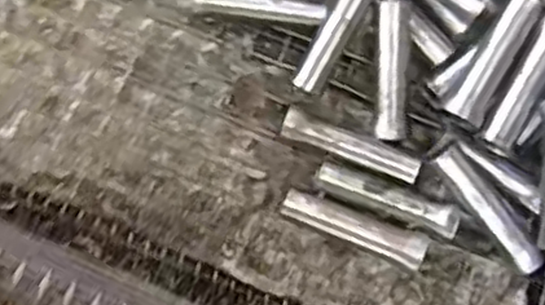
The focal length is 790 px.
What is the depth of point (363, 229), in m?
1.019
